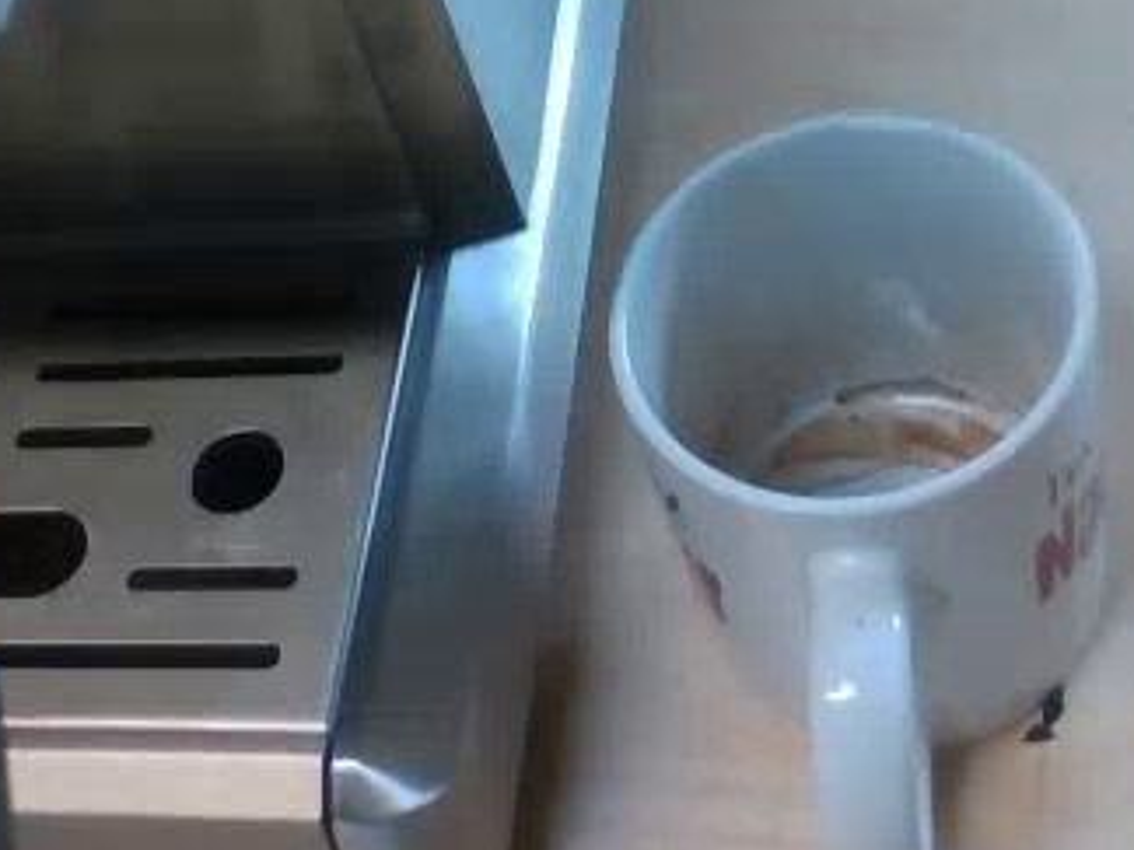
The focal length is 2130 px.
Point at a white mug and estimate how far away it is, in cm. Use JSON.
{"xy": [841, 264], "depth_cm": 40.3}
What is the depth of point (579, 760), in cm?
42.7
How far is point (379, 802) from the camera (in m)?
0.375
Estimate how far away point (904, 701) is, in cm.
33.4
